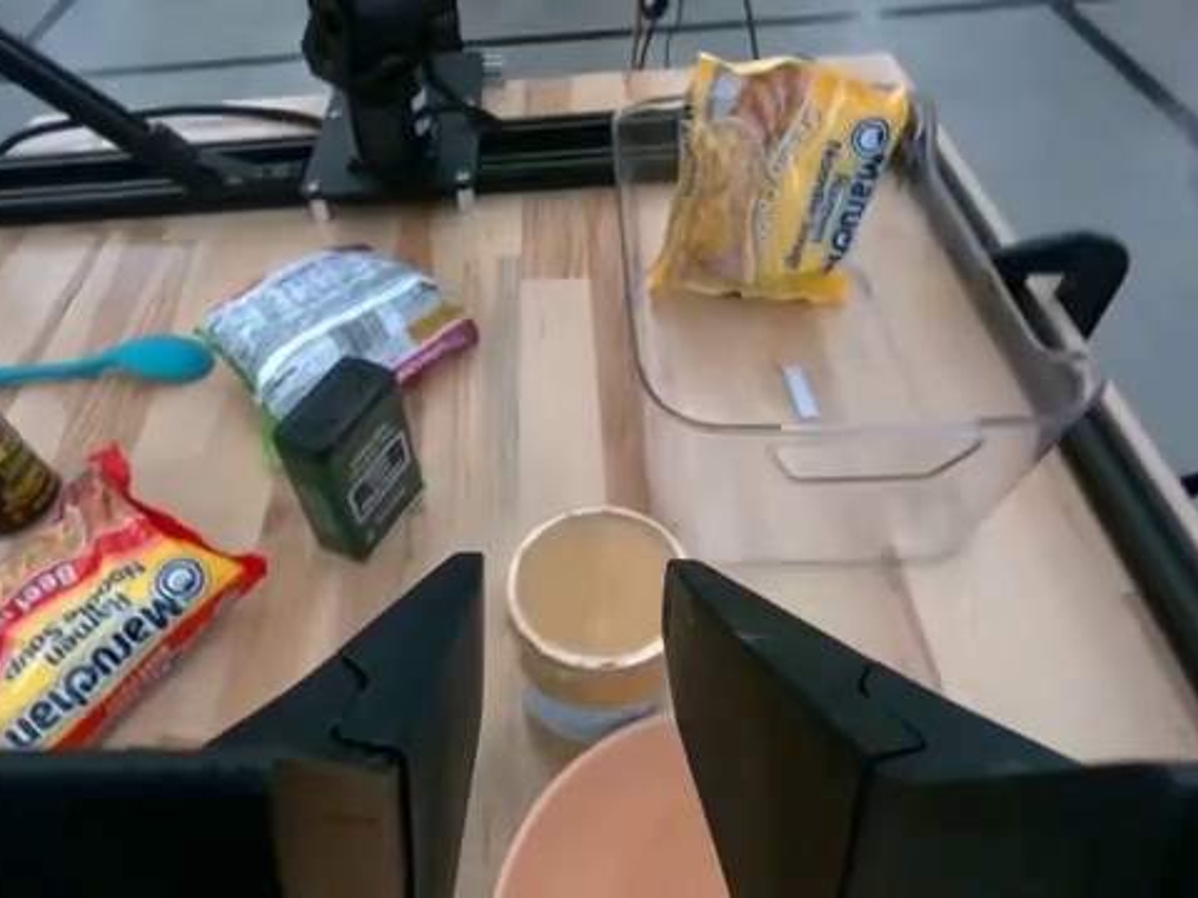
Toward the yellow noodle packet: does the tan cup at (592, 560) go closer to the camera or farther from the camera?
farther

Horizontally in the image, is the tan cup on the left or the right of the yellow noodle packet?
left

Given a maximum jaw aperture of 6cm, is the yellow noodle packet too wide to be grasped between the jaws?
yes

which way does the yellow noodle packet move in the image to get to the tan cup, up or down?
down

